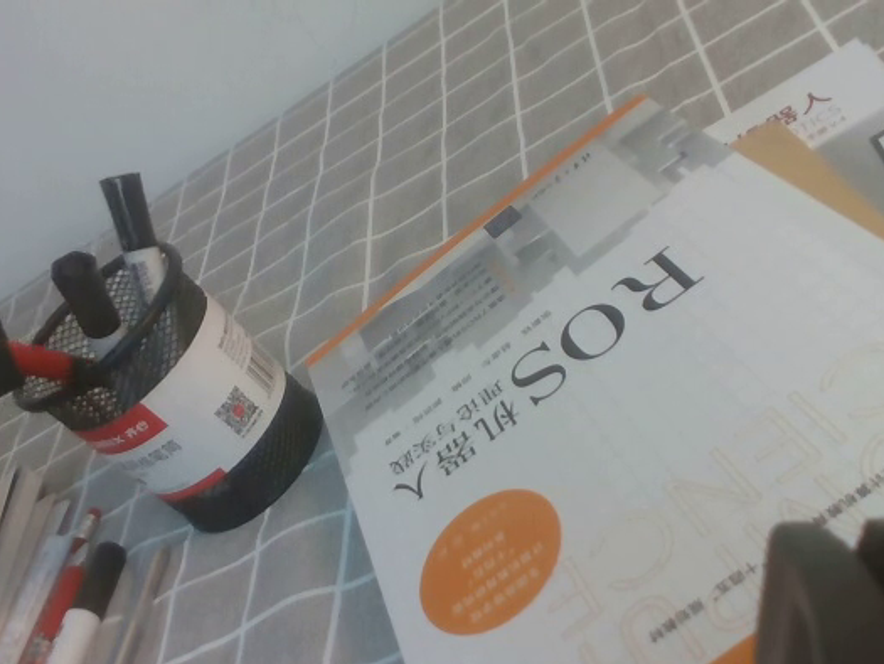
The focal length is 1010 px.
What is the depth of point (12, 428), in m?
0.679
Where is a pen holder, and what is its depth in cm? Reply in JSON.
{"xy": [184, 405], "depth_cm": 40.9}
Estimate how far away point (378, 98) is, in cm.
68.2
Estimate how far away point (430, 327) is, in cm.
40.6
